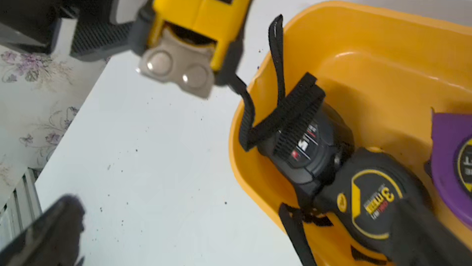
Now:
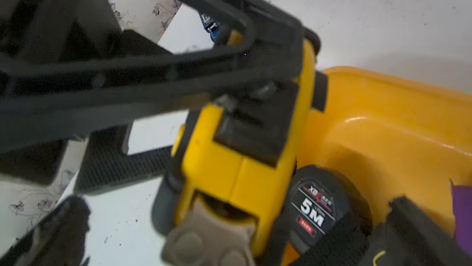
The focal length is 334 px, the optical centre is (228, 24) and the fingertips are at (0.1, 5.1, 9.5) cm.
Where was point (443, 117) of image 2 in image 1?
[430, 48]
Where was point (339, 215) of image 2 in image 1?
[322, 141]
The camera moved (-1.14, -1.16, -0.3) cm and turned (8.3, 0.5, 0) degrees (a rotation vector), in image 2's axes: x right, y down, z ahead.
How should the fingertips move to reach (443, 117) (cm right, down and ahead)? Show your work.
Same point in image 1: (430, 48)
Lens distortion: small, but non-square pixels can throw off triangulation
Depth by eye ≈ 25.1 cm
Right of the camera ≈ 16.2 cm
Down from the camera ≈ 6.5 cm
Offset = (right, down, depth) - fingertips = (16.2, 6.5, 25.1) - (0.1, 5.1, 9.5) = (16.1, 1.4, 15.6) cm
Between the fingers? no
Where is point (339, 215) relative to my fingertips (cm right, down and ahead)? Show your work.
Same point in image 1: (322, 141)
Lens distortion: small, but non-square pixels can throw off triangulation
Depth by eye ≈ 24.7 cm
Right of the camera ≈ 8.2 cm
Down from the camera ≈ 13.2 cm
Offset = (right, down, depth) - fingertips = (8.2, 13.2, 24.7) - (0.1, 5.1, 9.5) = (8.1, 8.1, 15.2) cm
Between the fingers? no
